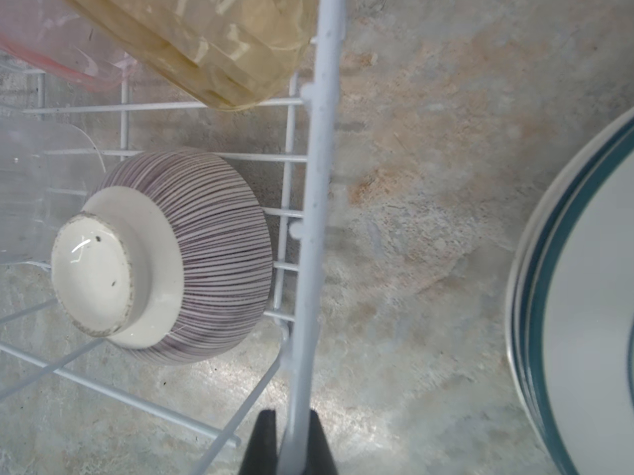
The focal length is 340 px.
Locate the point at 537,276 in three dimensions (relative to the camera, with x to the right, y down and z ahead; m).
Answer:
(0.073, 0.012, 0.121)

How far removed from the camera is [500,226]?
161 millimetres

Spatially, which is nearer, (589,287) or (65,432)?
(589,287)

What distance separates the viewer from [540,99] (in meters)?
0.154

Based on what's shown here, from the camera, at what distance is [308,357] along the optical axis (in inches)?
2.68

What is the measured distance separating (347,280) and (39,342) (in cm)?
27.8

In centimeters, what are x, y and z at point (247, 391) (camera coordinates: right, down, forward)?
(-4.4, 9.0, 20.8)

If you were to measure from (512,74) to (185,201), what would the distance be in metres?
0.151

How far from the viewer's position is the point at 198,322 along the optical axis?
139 millimetres

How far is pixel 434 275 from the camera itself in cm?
17.1

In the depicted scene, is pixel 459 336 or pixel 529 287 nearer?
pixel 529 287

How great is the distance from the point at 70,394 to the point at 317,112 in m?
0.319

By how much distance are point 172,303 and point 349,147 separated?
0.369ft

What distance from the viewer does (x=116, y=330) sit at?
5.03 inches

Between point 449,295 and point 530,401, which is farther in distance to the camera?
point 449,295

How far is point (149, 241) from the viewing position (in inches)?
5.22

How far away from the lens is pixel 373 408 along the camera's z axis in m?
0.185

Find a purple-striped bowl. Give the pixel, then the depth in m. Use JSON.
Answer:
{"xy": [173, 254], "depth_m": 0.135}
